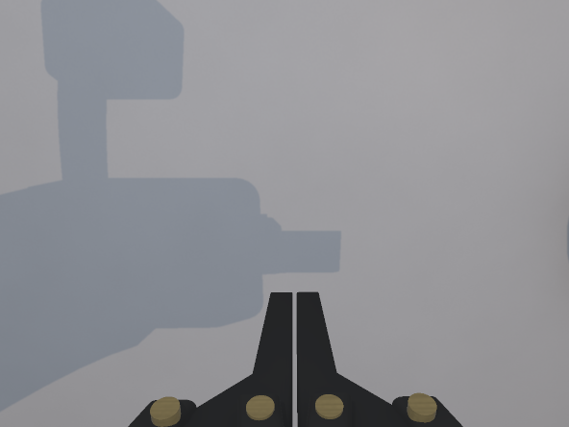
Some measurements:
* **lateral and vertical fingertip move to the surface at (492, 188):** right: 7.6 cm, up: 1.3 cm
* **the surface at (115, 338) approach depth from the gripper tips:** 6.1 cm
* **the surface at (494, 4) distance along gripper axis:** 6.2 cm
* **the surface at (115, 338) horizontal offset from tool tip:** left: 7.8 cm
* **the surface at (494, 4) side relative to gripper (left/right):** right
* **fingertip plane to the surface at (492, 188):** 6.2 cm
